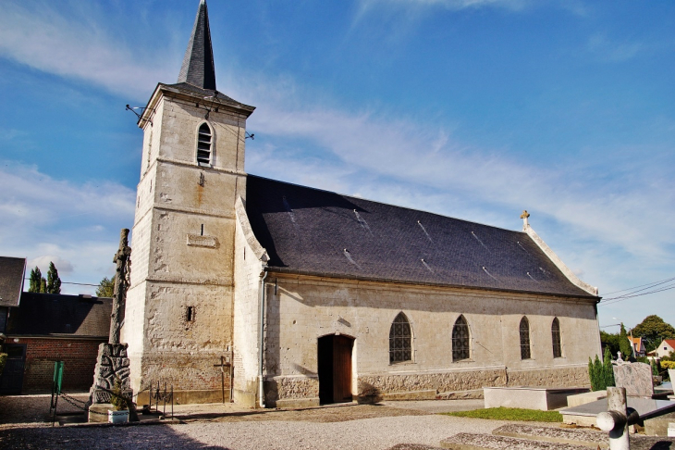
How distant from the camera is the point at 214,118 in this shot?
17.9m

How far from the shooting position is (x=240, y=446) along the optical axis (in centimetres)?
816

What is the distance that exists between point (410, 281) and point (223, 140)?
322 inches

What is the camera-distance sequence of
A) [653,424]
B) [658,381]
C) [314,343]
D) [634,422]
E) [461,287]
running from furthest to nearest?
1. [658,381]
2. [461,287]
3. [314,343]
4. [653,424]
5. [634,422]

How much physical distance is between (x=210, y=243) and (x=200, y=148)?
3.40m

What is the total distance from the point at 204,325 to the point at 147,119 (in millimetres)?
7935

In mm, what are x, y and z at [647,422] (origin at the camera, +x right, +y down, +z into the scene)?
(4974, 3165, 8125)

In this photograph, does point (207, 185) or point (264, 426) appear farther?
point (207, 185)

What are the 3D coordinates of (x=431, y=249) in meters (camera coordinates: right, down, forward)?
(3.89, 1.01, 20.98)

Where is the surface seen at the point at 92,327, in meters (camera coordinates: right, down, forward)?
(-10.22, 4.27, 21.17)

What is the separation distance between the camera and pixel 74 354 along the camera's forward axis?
20281mm

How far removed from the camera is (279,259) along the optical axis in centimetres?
1557

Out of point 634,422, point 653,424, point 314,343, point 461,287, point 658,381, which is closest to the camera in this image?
point 634,422

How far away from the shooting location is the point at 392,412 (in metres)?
13.2

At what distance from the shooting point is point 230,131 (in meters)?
18.1

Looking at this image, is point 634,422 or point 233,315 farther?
point 233,315

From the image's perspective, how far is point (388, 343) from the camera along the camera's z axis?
55.1 feet

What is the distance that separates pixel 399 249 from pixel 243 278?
21.6 ft

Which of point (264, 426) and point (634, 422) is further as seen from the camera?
point (264, 426)

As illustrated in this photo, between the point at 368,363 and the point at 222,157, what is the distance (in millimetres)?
8527

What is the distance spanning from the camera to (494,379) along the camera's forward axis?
1920cm

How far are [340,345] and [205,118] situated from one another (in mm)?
9047

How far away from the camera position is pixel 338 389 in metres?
15.9
